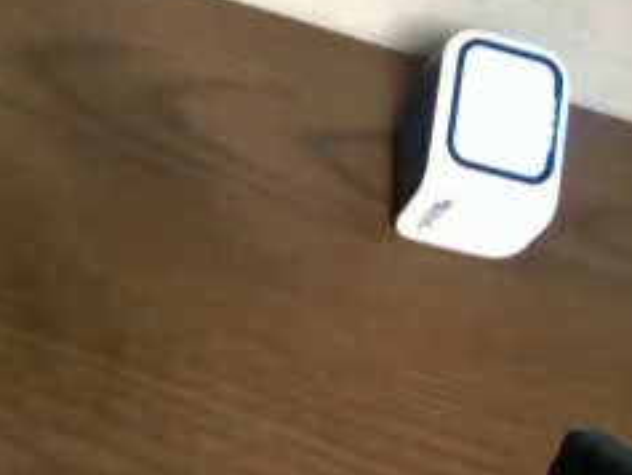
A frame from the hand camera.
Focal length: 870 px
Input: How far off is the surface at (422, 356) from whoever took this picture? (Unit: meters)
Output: I'd estimate 0.563 m.
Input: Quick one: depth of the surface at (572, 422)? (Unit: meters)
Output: I'd estimate 0.585 m.
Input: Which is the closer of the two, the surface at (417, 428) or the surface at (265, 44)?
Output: The surface at (417, 428) is closest.
